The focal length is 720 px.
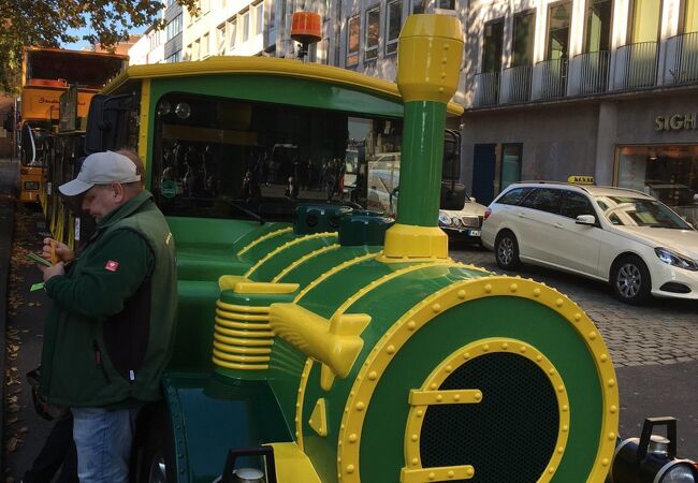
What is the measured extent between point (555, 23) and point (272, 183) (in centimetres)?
1842

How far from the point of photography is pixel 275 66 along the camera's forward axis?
3.69 metres

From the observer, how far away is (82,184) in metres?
2.70

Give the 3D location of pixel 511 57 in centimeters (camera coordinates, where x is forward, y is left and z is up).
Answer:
(2186, -495, 560)

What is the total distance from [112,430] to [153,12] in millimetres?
13746

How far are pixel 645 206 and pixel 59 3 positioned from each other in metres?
11.8

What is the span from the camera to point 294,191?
4.05m

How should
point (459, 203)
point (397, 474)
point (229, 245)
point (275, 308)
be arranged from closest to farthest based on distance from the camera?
point (397, 474), point (275, 308), point (229, 245), point (459, 203)

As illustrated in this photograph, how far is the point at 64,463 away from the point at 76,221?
343cm

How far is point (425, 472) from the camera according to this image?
2.11 meters

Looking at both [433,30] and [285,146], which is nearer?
[433,30]

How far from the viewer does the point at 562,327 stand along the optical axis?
2.27 m

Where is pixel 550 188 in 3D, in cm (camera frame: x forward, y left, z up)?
(1228, -344, 91)

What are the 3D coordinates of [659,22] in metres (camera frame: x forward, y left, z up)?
(17.03, -7.36, 5.20)

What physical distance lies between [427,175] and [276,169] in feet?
5.41

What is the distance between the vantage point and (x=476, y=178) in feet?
77.8

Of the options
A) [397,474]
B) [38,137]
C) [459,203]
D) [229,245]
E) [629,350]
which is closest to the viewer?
[397,474]

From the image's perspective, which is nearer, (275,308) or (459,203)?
(275,308)

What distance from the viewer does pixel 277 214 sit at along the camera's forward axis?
155 inches

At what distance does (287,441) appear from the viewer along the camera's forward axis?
2357 millimetres

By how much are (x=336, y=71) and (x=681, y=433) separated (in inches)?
145

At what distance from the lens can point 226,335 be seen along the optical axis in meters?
2.65

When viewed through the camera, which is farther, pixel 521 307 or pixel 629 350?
pixel 629 350
